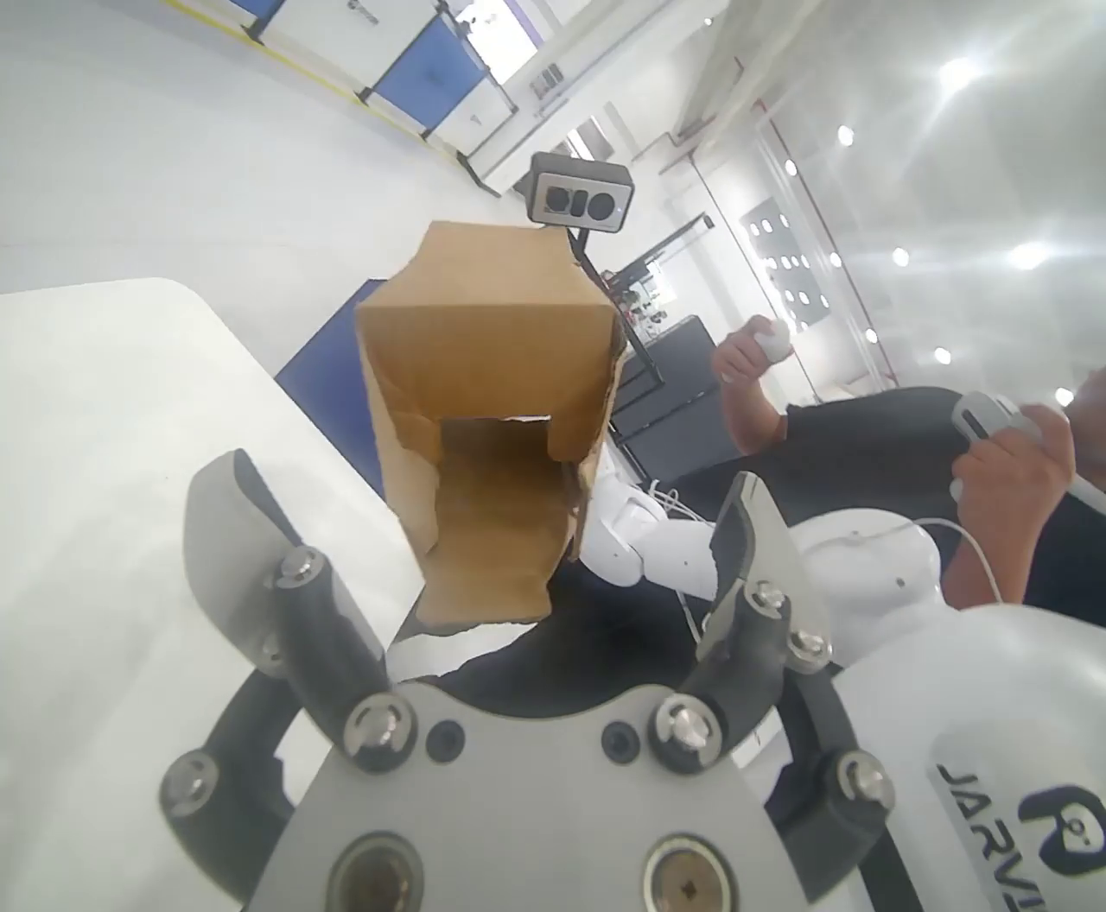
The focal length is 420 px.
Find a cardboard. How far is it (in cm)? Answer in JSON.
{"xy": [489, 350], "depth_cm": 12.3}
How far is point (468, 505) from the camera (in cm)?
15.0
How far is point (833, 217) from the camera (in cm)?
542.6
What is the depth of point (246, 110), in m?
2.144
